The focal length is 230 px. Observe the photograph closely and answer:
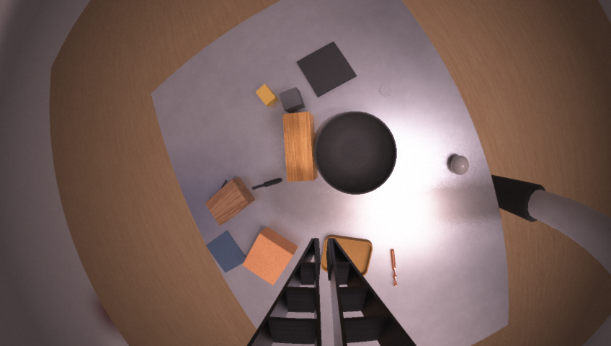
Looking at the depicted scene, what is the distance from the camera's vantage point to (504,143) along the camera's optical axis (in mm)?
1116

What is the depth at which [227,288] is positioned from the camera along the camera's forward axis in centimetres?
162.9

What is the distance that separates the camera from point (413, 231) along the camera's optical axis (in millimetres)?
422

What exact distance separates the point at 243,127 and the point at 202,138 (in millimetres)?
114

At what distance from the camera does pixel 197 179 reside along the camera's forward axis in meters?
0.511

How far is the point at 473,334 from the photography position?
1.318 feet

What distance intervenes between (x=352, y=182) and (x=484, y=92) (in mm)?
1410

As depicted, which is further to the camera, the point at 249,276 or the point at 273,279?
the point at 249,276

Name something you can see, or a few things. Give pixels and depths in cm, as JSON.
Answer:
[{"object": "tray", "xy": [354, 251], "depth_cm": 44.7}, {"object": "bowl", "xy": [355, 153], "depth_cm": 42.8}, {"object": "box", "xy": [269, 255], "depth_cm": 44.0}, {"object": "block", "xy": [300, 146], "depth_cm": 40.3}, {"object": "plug", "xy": [268, 183], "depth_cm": 46.3}, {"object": "ball", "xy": [460, 165], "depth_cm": 35.8}]

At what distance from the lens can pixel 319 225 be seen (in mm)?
460

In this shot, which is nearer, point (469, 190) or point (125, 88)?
point (469, 190)

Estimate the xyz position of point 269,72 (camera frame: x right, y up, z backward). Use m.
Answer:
(-0.076, 0.215, -0.451)

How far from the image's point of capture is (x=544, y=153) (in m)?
1.029

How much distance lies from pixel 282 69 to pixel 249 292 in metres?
0.533

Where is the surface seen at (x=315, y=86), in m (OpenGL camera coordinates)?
(0.019, 0.170, -0.427)

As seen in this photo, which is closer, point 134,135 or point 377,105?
point 377,105

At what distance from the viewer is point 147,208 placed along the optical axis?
5.704 feet

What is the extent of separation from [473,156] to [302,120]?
0.359m
